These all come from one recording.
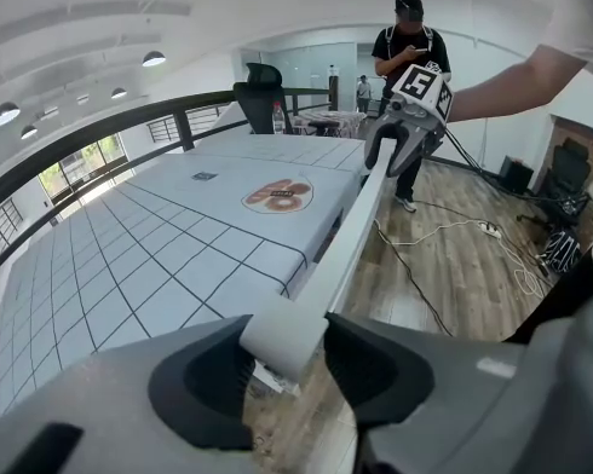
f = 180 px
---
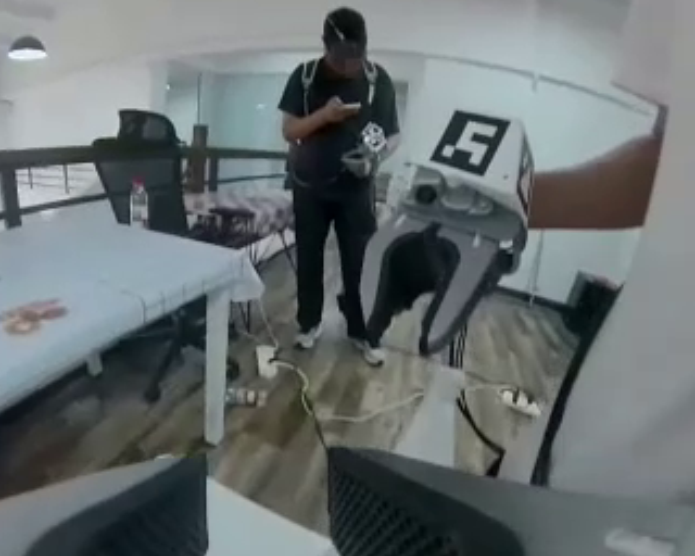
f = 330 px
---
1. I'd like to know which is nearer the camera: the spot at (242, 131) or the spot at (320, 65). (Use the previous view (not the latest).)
The spot at (242, 131).
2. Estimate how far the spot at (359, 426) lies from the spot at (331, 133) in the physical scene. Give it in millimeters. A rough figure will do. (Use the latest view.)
1335 mm.
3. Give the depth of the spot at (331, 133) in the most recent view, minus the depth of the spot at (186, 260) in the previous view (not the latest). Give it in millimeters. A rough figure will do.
1244 mm.
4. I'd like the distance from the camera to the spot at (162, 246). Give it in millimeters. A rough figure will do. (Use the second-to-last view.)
255 mm.
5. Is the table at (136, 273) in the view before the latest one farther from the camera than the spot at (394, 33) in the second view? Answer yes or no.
No.
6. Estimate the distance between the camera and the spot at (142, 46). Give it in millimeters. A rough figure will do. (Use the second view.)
3302 mm.
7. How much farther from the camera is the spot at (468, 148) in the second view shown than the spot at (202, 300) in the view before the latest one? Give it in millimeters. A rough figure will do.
78 mm.
